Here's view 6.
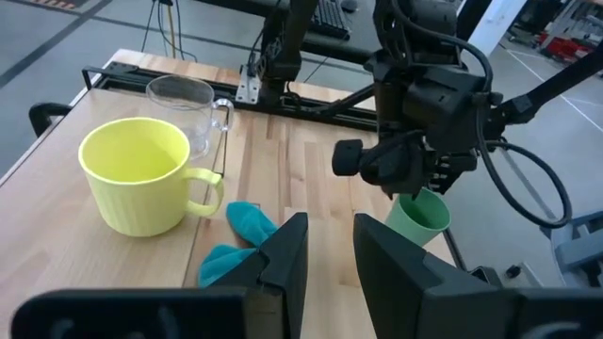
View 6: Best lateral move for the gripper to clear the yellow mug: right.
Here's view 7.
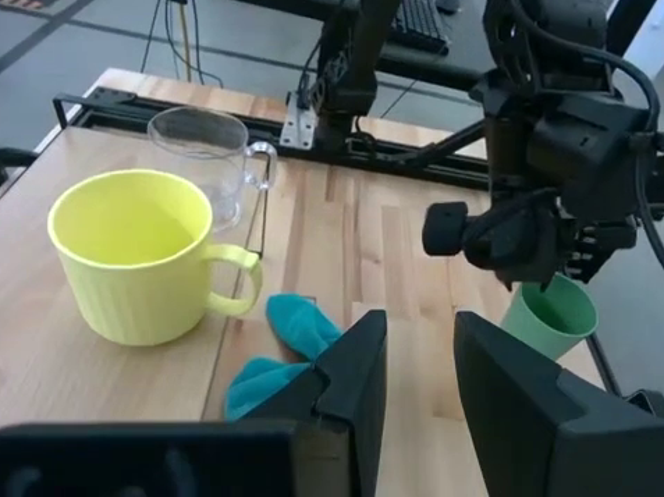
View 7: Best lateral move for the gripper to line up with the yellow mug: left.
